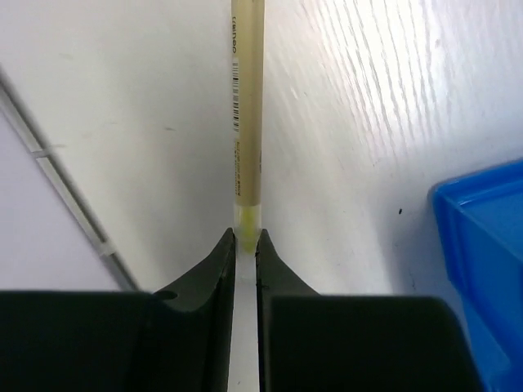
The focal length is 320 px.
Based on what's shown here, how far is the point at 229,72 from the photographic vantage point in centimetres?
14.8

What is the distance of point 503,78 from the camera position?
0.137 metres

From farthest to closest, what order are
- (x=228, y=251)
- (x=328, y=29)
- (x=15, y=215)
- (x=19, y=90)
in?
(x=15, y=215) > (x=19, y=90) > (x=328, y=29) > (x=228, y=251)

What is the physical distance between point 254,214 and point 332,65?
7.6 centimetres

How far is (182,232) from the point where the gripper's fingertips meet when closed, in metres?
0.051

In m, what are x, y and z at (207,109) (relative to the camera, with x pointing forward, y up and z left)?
(0.155, 0.044, 0.027)

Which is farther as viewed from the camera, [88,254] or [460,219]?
[88,254]

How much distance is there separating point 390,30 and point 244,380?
223mm

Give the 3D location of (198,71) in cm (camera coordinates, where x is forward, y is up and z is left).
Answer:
(14.9, 6.1, 2.9)

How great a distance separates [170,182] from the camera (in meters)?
0.171

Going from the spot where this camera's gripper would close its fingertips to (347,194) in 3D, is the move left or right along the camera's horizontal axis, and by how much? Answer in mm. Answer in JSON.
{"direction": "right", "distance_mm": 50}

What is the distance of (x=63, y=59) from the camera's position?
15.4 centimetres

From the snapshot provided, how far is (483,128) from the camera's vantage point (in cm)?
14.5

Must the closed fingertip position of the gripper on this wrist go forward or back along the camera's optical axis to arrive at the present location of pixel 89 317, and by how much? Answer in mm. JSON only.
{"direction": "back", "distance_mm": 118}

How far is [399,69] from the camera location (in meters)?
0.140

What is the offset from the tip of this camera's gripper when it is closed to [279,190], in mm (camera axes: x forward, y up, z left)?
(17, 22, -16)

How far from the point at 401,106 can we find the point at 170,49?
110 millimetres

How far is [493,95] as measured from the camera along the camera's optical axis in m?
0.140

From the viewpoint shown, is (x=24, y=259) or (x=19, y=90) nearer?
(x=19, y=90)

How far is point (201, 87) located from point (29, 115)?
0.095 metres

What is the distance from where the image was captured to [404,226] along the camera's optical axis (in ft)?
0.545

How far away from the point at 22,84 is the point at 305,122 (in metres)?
0.144

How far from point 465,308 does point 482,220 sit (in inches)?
2.72

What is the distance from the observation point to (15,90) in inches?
6.38

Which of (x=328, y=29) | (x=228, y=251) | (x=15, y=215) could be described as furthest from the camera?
(x=15, y=215)

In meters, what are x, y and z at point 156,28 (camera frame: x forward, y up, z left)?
(0.145, 0.078, 0.048)

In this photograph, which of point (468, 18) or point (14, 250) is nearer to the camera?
point (468, 18)
